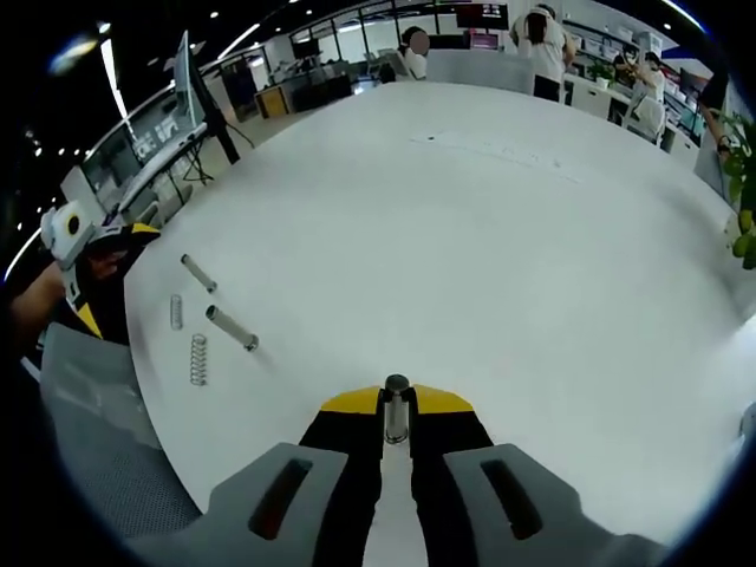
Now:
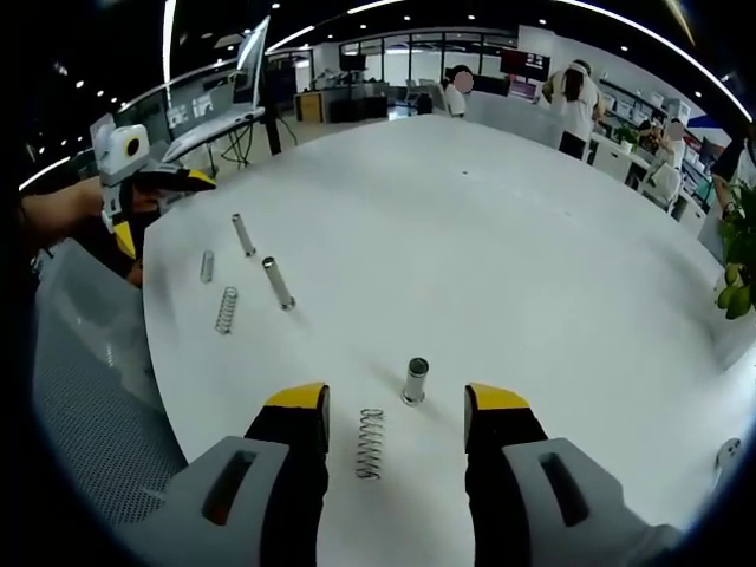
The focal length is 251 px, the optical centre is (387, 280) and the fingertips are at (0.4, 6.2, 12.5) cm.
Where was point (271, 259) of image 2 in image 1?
[213, 308]
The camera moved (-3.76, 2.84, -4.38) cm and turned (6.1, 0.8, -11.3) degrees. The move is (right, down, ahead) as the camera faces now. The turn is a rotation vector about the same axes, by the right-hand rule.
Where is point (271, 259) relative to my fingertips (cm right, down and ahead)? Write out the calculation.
In image 1: (213, 308)
Lens distortion: too large to triangulate
Depth by eye ≈ 19.7 cm
Right of the camera ≈ -9.9 cm
Down from the camera ≈ -1.8 cm
From the fingertips = (right, down, depth) − fingertips = (-9.9, -1.8, 19.7) − (0.4, 6.2, 12.5) = (-10.3, -8.0, 7.2) cm
If I closed now, would that point be between the fingertips? no
